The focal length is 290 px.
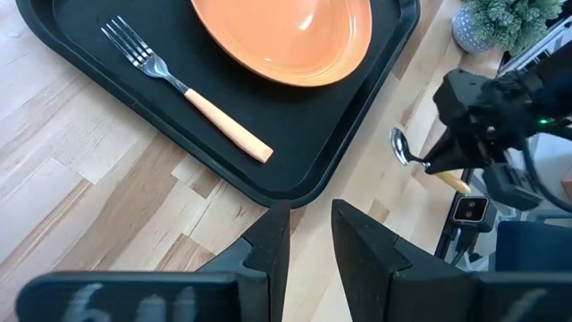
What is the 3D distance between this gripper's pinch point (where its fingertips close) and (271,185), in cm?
22.5

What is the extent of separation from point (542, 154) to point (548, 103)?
283.4 centimetres

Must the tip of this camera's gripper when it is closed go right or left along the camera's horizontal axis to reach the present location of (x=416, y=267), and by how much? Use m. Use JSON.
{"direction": "right", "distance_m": 0.017}

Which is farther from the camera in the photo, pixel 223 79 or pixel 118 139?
pixel 223 79

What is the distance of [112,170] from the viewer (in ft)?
0.89

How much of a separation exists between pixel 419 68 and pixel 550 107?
24.2 cm

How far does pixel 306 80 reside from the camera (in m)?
0.34

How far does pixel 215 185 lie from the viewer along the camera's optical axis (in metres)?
0.31

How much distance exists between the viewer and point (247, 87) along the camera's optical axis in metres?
0.34

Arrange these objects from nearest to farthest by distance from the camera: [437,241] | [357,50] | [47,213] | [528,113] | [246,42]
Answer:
1. [47,213]
2. [528,113]
3. [246,42]
4. [357,50]
5. [437,241]

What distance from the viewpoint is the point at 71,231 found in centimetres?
25.0

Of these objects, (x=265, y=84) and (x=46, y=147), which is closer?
(x=46, y=147)

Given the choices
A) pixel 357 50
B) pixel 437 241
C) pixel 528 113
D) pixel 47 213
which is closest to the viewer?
pixel 47 213

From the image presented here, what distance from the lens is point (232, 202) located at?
313 millimetres

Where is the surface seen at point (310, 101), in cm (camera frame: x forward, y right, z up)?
(37.4, 2.9, 8.1)

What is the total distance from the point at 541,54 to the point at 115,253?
0.82 meters

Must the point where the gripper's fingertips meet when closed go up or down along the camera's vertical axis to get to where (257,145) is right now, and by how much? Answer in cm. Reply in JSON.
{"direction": "up", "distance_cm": 3.9}

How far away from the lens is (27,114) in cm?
25.0

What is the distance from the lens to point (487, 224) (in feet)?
1.33

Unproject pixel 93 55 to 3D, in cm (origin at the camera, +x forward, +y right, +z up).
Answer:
(27.7, -18.8, 10.4)

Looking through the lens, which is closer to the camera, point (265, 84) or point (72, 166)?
point (72, 166)

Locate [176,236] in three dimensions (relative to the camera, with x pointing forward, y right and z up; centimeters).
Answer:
(28.5, -11.0, -7.2)

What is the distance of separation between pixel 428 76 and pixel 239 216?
1.295ft

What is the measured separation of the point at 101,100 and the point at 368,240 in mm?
296

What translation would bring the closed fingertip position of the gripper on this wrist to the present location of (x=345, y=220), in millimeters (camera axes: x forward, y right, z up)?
(-23, 7, 2)

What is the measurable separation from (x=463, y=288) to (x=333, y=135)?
0.34 metres

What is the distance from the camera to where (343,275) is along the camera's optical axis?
9.0 centimetres
